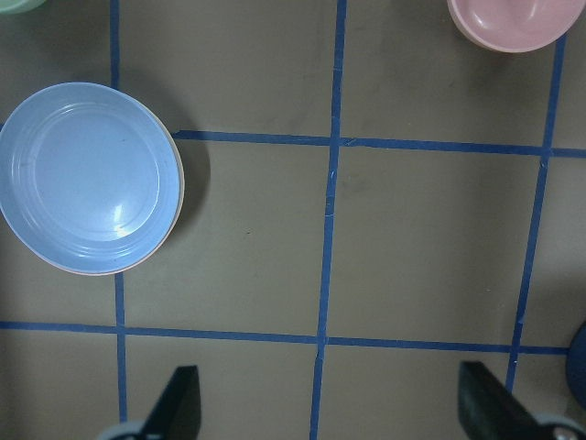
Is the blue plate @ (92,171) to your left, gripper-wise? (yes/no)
yes
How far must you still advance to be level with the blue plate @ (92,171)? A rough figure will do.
Something like 33 cm.
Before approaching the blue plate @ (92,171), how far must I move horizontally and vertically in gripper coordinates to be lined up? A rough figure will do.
Shift 24 cm left and 8 cm up.
